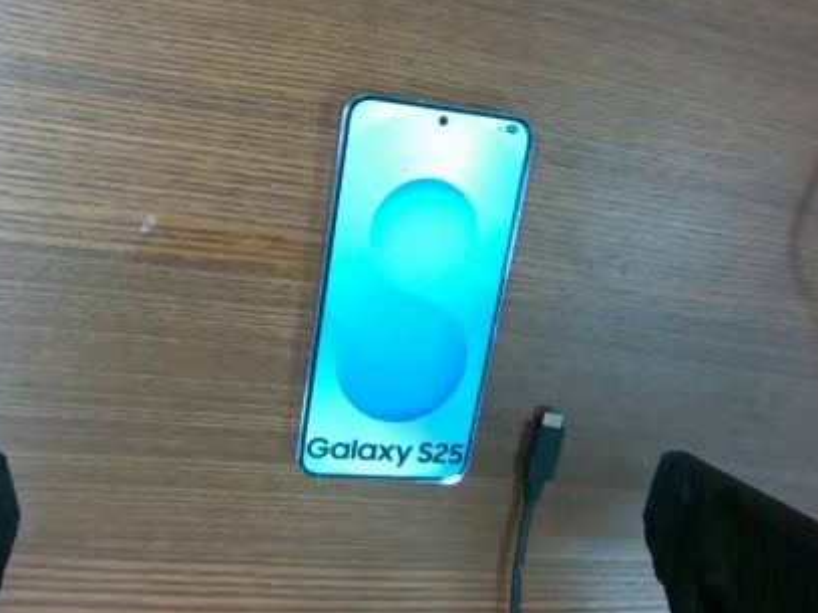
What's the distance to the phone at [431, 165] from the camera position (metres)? About 0.235 m
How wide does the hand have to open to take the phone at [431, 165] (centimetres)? About 7.2 cm
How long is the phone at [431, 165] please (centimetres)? About 14.6 cm
